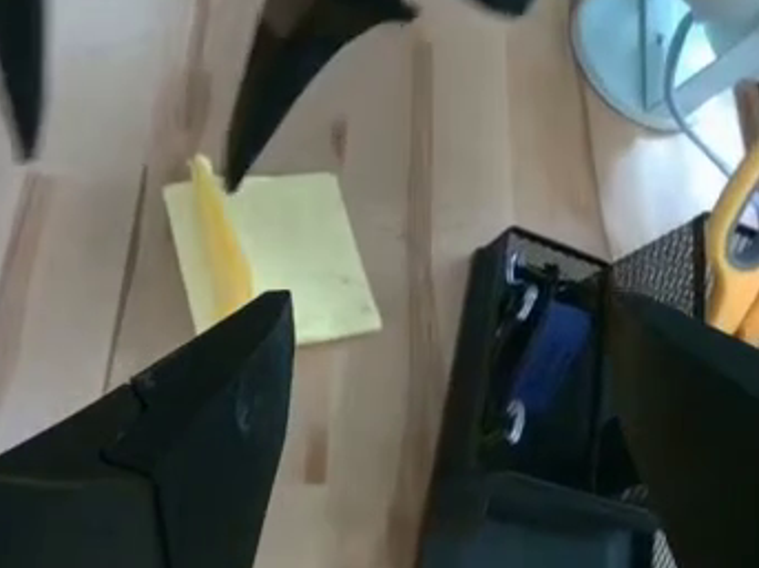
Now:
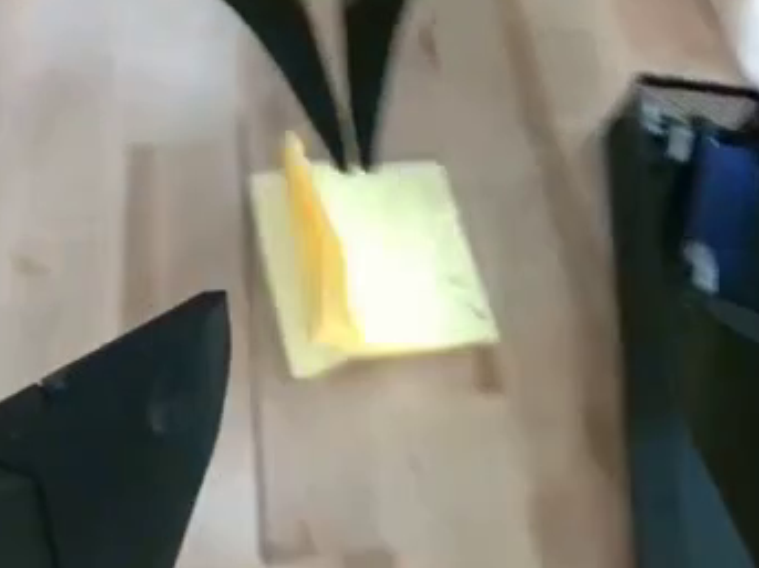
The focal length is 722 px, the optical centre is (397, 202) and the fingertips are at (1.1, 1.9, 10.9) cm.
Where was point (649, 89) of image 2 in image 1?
[516, 238]
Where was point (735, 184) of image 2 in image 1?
[564, 341]
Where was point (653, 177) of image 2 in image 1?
[498, 324]
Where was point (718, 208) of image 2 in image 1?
[543, 359]
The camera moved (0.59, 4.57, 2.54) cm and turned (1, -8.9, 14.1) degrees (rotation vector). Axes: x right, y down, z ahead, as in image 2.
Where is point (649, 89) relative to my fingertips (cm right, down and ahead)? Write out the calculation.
Match in image 1: (516, 238)
Lens distortion: small
Corrected for the turn = (516, 238) rotated by (-1, 8.9, -14.1) degrees = (641, 207)
Shift in y = 207 - 89 = 118 px
Pixels from centre = 207 - 202 = 5 px
Depth = (focal length × move down - pixels from centre × move ahead) / shift = (722 × 4.57 - 5 × 2.54) / 118 = (3299.54 - 12.7) / 118 = 3286.84 / 118 = 27.9 cm
Right of the camera = (x - centre x) × depth / focal length = (649 - 397) × 27.9 / 722 = 9.7 cm
Down from the camera = (y - centre y) × depth / focal length = (89 - 202) × 27.9 / 722 = -4.4 cm
From the fingertips = (right, down, depth) - fingertips = (9.7, -4.4, 27.9) - (1.1, 1.9, 10.9) = (8.6, -6.3, 17.0) cm
If I closed now, would that point be between the fingertips? no
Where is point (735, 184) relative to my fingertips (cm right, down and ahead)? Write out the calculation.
Match in image 1: (564, 341)
Lens distortion: small
Corrected for the turn = (564, 341) rotated by (-1, 8.9, -14.1) degrees = (720, 300)
Shift in y = 300 - 184 = 116 px
Pixels from centre = 300 - 202 = 98 px
Depth = (focal length × move down - pixels from centre × move ahead) / shift = (722 × 4.57 - 98 × 2.54) / 116 = (3299.54 - 248.92) / 116 = 3050.62 / 116 = 26.3 cm
Right of the camera = (x - centre x) × depth / focal length = (735 - 397) × 26.3 / 722 = 12.3 cm
Down from the camera = (y - centre y) × depth / focal length = (184 - 202) × 26.3 / 722 = -0.7 cm
From the fingertips = (right, down, depth) - fingertips = (12.3, -0.7, 26.3) - (1.1, 1.9, 10.9) = (11.2, -2.6, 15.4) cm
If I closed now, would that point be between the fingertips? no
